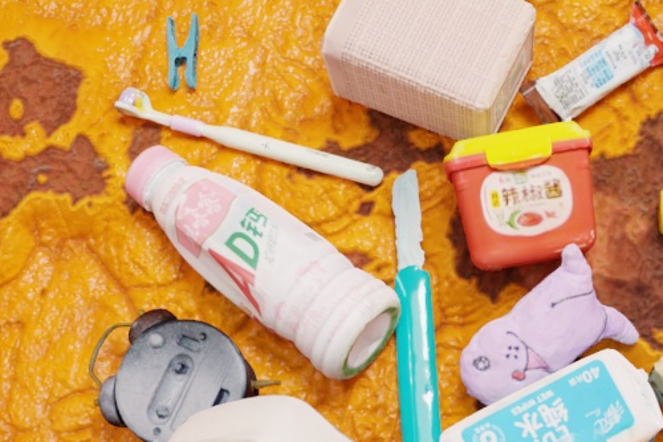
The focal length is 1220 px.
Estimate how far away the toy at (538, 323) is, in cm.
74.5
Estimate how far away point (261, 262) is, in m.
0.739
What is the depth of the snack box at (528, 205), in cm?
75.6
